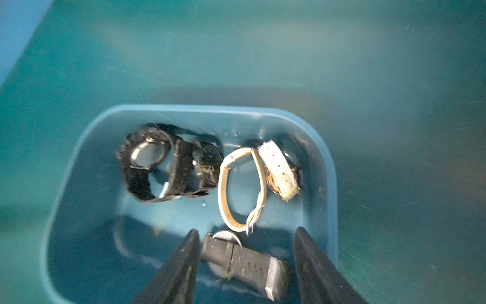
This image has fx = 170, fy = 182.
To increase the gap between the white-strapped watch seen at (x=238, y=227) and the black-strapped watch seen at (x=152, y=141) by moving only the white-strapped watch seen at (x=238, y=227), do I sweep it right or left in the image?
Right.
Would a small rightward step of the gripper, as seen by the wrist camera, shrink its side-to-side gap to the black-strapped watch seen at (x=152, y=141)?
No.
Panning which way, right or left, would be a mistake if you want the blue-grey storage box seen at (x=112, y=238) centred in the shot?
Right.
Turn this picture through a half turn: is the blue-grey storage box seen at (x=112, y=238) then on the right or left of it?
Right.
